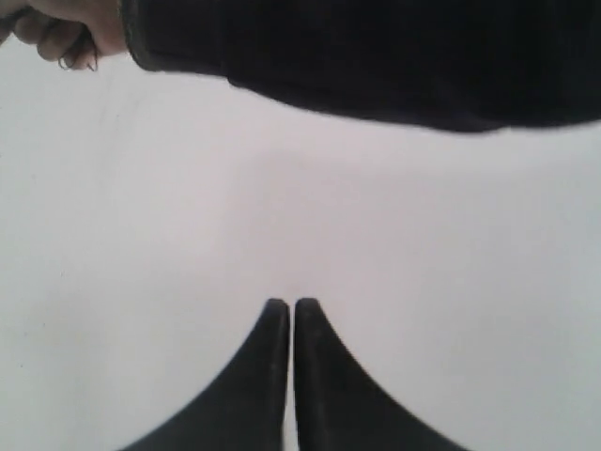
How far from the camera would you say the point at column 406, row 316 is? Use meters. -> 0.666 metres
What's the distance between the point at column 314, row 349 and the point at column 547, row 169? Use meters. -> 0.659 metres
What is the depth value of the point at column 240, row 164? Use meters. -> 0.704 metres
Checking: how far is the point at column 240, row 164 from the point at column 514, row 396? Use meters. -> 0.508 metres
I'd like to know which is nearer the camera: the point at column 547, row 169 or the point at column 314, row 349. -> the point at column 314, row 349
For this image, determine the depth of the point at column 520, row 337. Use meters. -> 0.646 metres
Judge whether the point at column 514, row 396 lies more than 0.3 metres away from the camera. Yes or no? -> yes
